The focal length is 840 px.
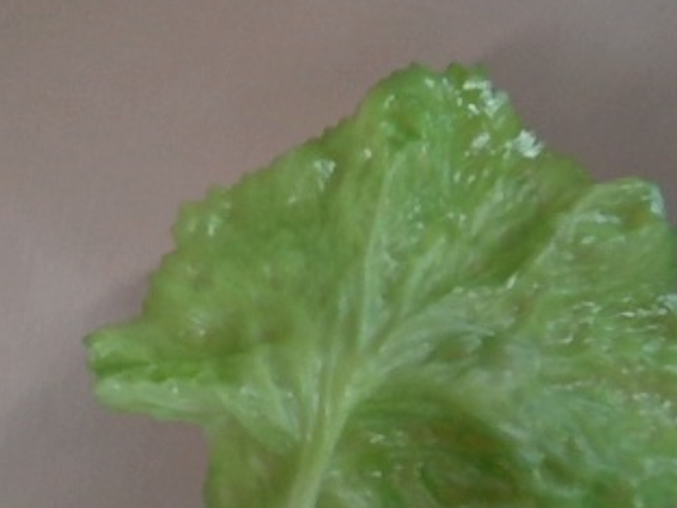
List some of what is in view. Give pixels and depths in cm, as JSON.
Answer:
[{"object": "crinkled green lettuce leaf", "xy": [422, 348], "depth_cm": 15.4}]

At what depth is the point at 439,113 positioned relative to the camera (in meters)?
0.164

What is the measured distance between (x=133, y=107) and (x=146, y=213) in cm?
3.6

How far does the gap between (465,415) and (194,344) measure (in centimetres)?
5.3

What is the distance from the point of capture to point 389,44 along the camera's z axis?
0.291 metres

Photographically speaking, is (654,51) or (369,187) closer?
(369,187)

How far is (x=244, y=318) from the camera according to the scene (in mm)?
159

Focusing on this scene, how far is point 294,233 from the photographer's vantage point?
16.1 cm

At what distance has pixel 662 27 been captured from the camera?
29.7cm

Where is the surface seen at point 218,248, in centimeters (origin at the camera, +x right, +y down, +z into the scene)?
(-2.4, -0.1, 16.5)

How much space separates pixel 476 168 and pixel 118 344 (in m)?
0.077

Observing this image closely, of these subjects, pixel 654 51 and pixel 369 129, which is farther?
pixel 654 51

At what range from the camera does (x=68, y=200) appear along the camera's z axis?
0.940ft

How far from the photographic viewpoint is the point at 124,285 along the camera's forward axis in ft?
0.948

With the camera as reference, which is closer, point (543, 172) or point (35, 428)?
point (543, 172)

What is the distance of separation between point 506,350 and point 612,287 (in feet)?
0.080

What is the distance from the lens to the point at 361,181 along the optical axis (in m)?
0.159

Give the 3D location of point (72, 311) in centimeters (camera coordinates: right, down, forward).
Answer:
(-9.2, 2.0, 28.8)
